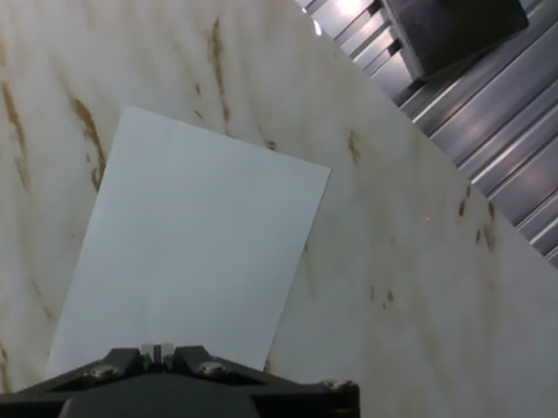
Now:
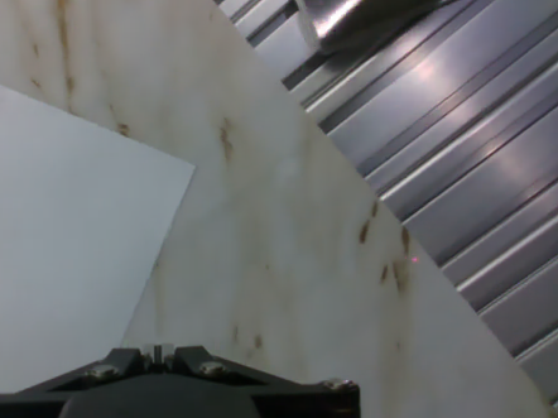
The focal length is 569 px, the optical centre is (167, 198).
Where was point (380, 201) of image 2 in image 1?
[471, 184]
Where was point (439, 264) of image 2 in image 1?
[515, 225]
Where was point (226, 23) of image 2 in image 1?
[347, 59]
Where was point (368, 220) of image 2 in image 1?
[464, 199]
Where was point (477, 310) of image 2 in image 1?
[545, 255]
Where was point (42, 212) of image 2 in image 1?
[211, 213]
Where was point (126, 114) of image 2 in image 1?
[273, 133]
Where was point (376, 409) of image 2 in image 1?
[478, 336]
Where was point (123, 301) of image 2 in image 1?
[280, 275]
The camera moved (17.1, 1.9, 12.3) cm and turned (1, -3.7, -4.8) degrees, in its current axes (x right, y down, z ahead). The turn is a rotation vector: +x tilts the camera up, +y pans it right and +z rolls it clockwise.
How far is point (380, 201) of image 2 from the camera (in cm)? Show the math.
In image 1: (471, 184)
Lens distortion: small
With the camera's turn undone = (471, 184) rotated by (-1, 3.7, 4.8) degrees = (520, 222)
Shift in x = 520 − 380 = 140 px
Pixels from centre = 520 − 167 = 353 px
Depth = (focal length × move right − pixels from centre × move ahead) ÷ shift = (569 × 17.1 − 353 × 12.3) ÷ 140 = (9729.9 − 4341.9) ÷ 140 = 5388 ÷ 140 = 38.5 cm
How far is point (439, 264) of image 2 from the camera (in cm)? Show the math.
In image 1: (515, 225)
Lens distortion: small
With the camera's turn undone = (515, 225) rotated by (-1, 3.7, 4.8) degrees = (564, 268)
Shift in x = 564 − 439 = 125 px
Pixels from centre = 564 − 167 = 397 px
Depth = (focal length × move right − pixels from centre × move ahead) ÷ shift = (569 × 17.1 − 397 × 12.3) ÷ 125 = (9729.9 − 4883.1) ÷ 125 = 4846.8 ÷ 125 = 38.8 cm
